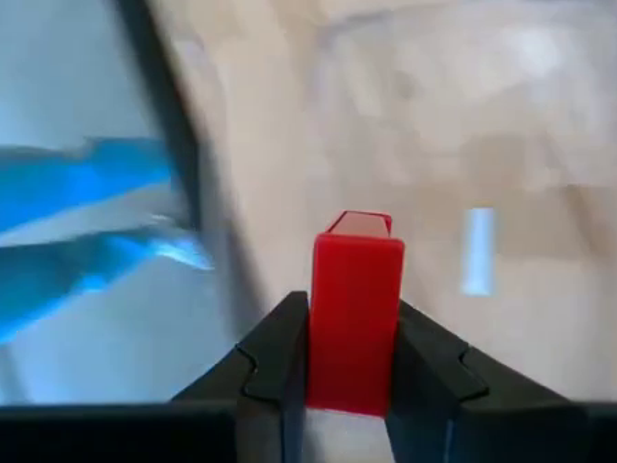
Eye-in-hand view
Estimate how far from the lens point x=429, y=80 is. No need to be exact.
22 cm

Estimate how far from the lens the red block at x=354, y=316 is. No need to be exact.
8 cm

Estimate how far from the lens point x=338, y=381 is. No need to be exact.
9 cm

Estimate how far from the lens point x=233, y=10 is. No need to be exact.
25 cm

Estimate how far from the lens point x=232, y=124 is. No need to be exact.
26 cm

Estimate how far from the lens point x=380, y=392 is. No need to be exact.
8 cm

